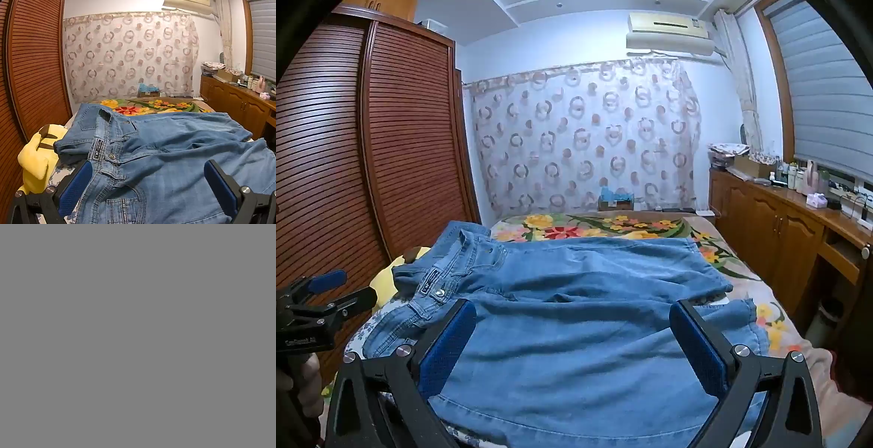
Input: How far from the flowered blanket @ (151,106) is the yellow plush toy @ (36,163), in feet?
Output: 3.9
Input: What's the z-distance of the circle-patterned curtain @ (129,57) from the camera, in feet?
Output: 6.8
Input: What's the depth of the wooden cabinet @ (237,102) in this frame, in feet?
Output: 4.6
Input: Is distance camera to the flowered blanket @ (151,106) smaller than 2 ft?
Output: No.
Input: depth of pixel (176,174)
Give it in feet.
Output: 0.8
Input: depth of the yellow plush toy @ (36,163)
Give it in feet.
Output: 1.3
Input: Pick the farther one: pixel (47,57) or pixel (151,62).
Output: pixel (151,62)
